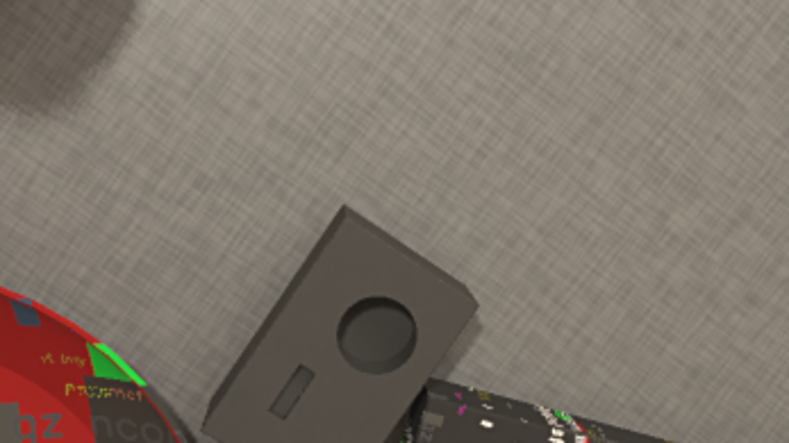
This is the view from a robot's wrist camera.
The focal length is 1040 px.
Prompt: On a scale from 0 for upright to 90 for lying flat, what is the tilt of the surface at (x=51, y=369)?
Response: 60°

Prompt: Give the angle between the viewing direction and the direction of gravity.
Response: 9°

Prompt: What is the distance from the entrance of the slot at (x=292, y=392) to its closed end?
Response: 4 mm

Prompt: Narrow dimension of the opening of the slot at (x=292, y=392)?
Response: 6 mm

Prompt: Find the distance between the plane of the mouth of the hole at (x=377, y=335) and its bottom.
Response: 15 mm

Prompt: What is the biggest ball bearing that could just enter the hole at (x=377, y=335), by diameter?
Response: 24 mm

